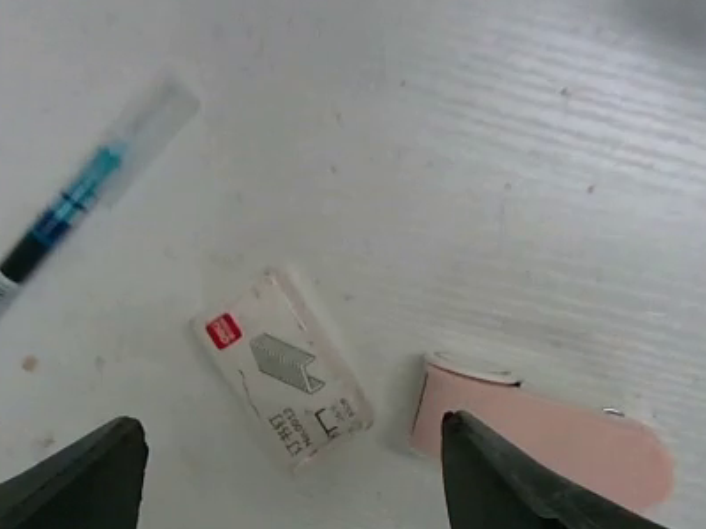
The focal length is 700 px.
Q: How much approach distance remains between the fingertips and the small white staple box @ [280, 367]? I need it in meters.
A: 0.042 m
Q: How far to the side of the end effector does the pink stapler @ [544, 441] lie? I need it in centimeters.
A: 6.4 cm to the right
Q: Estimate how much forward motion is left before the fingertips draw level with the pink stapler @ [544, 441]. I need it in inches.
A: 0.5 in
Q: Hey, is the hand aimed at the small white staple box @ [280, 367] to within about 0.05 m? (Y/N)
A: Y
